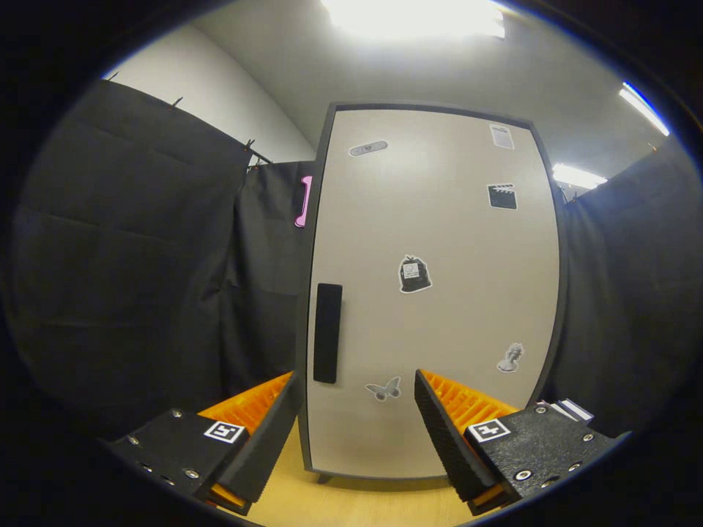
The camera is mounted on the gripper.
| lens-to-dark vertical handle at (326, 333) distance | 275 millimeters. |
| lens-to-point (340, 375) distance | 274 millimeters. |
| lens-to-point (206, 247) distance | 911 millimeters. |
